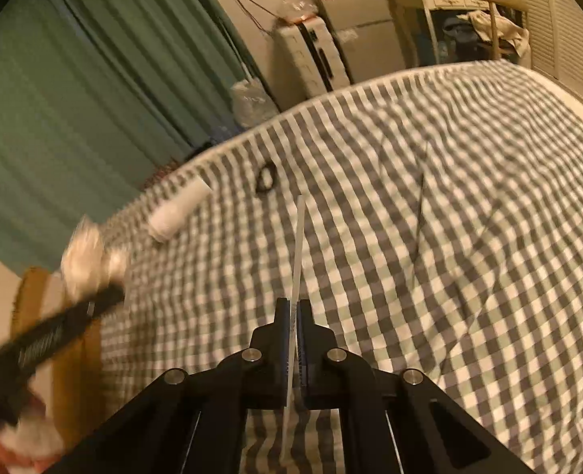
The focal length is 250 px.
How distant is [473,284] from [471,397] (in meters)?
0.079

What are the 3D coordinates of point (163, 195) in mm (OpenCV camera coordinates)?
(-197, -65, 342)

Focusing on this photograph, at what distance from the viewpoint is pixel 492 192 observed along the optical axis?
6.27 inches

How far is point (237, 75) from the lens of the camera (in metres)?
1.553

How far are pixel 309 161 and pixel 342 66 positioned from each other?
137.0cm

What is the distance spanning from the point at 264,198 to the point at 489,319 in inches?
9.51

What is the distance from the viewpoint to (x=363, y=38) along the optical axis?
1.051 m

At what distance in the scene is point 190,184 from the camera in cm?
29.5

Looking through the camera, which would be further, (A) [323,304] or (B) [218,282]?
(B) [218,282]

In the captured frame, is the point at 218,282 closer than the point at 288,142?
Yes

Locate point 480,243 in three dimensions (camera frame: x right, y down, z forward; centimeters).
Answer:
(14.2, 0.4, 14.6)

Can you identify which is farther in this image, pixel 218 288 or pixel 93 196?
pixel 93 196

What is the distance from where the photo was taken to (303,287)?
0.195 meters

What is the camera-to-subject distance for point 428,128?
209mm

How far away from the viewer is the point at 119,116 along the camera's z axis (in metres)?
1.274

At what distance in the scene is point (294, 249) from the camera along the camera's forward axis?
0.216m

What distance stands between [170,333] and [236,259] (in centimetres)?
11.0
